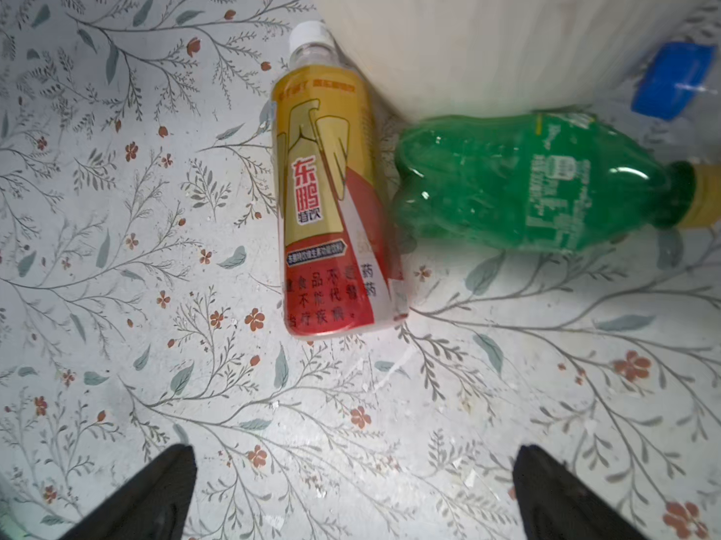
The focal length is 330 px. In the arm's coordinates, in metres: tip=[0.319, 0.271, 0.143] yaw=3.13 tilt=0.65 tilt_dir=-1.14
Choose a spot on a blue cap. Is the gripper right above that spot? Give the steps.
Blue cap: pixel (675, 80)
Going straight down, the gripper lands at: (414, 378)
Offset right in the picture ≈ 0.128 m
Offset up in the picture ≈ 0.138 m
Picture right, in the arm's axes = (cos(yaw), sin(yaw)) = (cos(3.13), sin(3.13)) = (-1.000, 0.012)
Picture up, in the arm's axes = (-sin(yaw), cos(yaw)) = (-0.012, -1.000)
Move = offset right × picture right + offset up × picture up = 0.128 × (-1.000, 0.012) + 0.138 × (-0.012, -1.000) = (-0.130, -0.136) m
Goal = tip + move = (0.319, 0.271) + (-0.130, -0.136) = (0.189, 0.135) m
Length of the move = √((-0.130)² + (-0.136)²) = 0.188 m
Lined up (within 0.02 m)? 0.188 ≥ 0.02, so no
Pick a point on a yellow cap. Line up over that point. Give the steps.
Yellow cap: pixel (710, 196)
Going straight down, the gripper lands at: (414, 378)
Offset right in the picture ≈ 0.144 m
Offset up in the picture ≈ 0.090 m
Picture right, in the arm's axes = (cos(yaw), sin(yaw)) = (cos(3.13), sin(3.13)) = (-1.000, 0.012)
Picture up, in the arm's axes = (-sin(yaw), cos(yaw)) = (-0.012, -1.000)
Move = offset right × picture right + offset up × picture up = 0.144 × (-1.000, 0.012) + 0.090 × (-0.012, -1.000) = (-0.145, -0.088) m
Goal = tip + move = (0.319, 0.271) + (-0.145, -0.088) = (0.174, 0.183) m
Length of the move = √((-0.145)² + (-0.088)²) = 0.170 m
Lined up before moving (within 0.02 m)? 0.170 ≥ 0.02, so no
